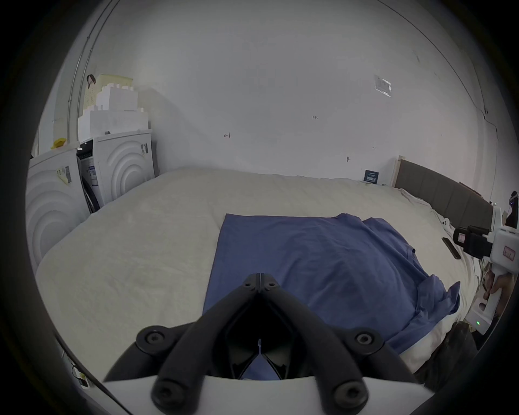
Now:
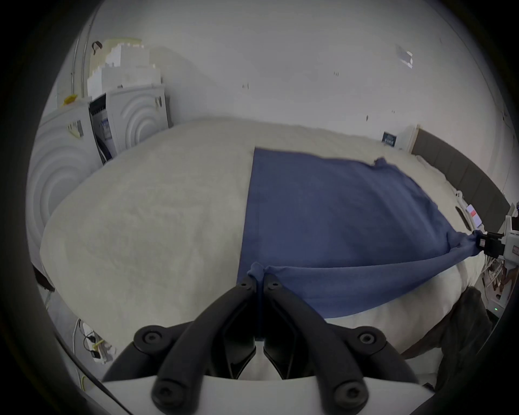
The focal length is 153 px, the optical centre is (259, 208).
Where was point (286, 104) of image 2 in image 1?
[266, 153]
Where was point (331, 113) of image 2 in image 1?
[311, 159]
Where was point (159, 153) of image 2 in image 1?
[137, 215]
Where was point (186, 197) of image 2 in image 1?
[154, 276]
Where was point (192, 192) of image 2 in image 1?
[159, 271]
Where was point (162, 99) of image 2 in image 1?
[148, 146]
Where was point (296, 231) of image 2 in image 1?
hidden
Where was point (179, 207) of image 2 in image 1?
[147, 287]
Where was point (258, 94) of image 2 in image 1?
[239, 144]
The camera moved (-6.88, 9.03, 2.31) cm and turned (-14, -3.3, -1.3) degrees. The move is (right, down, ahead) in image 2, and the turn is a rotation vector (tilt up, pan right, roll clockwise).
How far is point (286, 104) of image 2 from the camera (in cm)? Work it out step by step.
Same point in image 1: (266, 153)
Lens distortion: too large to triangulate
Depth by eye ≈ 93.1 cm
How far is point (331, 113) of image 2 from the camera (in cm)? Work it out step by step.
Same point in image 1: (311, 159)
Lens distortion: too large to triangulate
Depth by eye ≈ 93.8 cm
